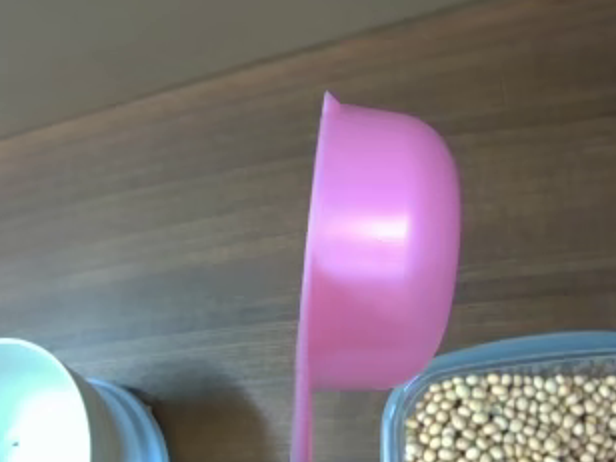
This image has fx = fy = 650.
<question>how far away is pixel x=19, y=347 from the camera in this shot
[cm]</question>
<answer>Maybe 39.3cm.</answer>
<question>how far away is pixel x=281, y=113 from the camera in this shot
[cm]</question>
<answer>Maybe 53.0cm.</answer>
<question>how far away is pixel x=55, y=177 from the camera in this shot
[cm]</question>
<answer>Maybe 59.6cm.</answer>
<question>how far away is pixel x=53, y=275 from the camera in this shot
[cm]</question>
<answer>Maybe 54.9cm.</answer>
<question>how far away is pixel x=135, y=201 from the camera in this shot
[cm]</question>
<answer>Maybe 54.9cm.</answer>
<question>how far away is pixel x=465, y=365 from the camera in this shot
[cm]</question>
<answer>Maybe 32.9cm.</answer>
